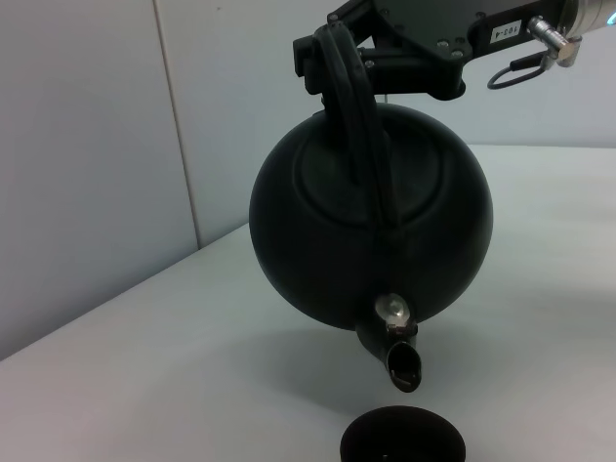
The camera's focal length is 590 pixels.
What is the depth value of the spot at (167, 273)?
516 millimeters.
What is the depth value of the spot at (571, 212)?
542 millimeters.
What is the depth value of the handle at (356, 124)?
237 millimeters.
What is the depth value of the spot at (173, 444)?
306 millimeters.
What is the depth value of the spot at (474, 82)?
773 millimeters.
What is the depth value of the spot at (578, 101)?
721 millimeters.
